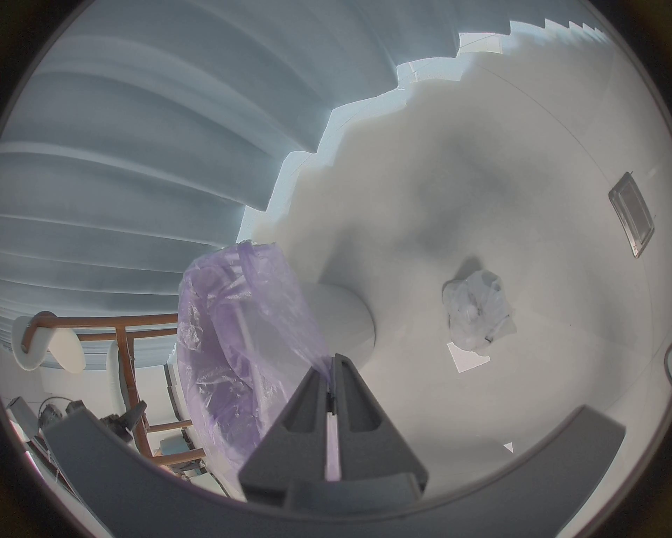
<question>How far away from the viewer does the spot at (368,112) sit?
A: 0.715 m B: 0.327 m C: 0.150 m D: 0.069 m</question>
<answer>B: 0.327 m</answer>
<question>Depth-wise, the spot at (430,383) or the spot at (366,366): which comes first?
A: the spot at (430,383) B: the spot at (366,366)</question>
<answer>A: the spot at (430,383)</answer>
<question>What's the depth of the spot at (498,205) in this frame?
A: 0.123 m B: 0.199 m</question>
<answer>B: 0.199 m</answer>
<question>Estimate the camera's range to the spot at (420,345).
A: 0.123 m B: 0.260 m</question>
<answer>B: 0.260 m</answer>
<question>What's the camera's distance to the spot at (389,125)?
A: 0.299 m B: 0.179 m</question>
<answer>A: 0.299 m</answer>
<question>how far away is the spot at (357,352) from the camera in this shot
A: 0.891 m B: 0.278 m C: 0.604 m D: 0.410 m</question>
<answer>B: 0.278 m</answer>
